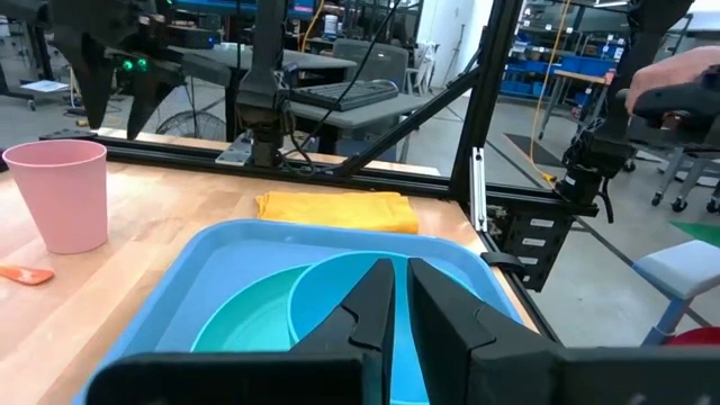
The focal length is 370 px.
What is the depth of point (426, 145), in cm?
334.4
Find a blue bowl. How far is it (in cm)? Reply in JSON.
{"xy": [323, 285], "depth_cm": 29.5}
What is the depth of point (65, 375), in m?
0.269
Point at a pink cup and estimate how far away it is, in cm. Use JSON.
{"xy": [56, 167], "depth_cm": 34.5}
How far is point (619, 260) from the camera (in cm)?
231.0
